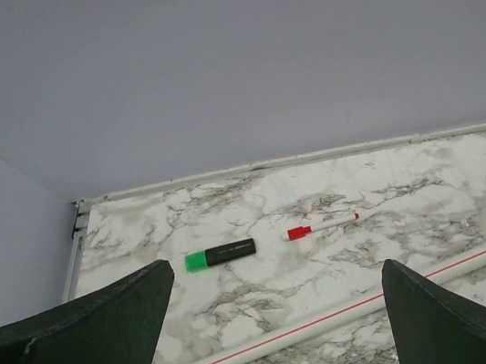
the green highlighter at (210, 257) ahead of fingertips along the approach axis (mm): 214
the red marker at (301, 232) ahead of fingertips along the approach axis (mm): 241
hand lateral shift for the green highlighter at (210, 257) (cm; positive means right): -11
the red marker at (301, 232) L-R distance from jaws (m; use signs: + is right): +0.02
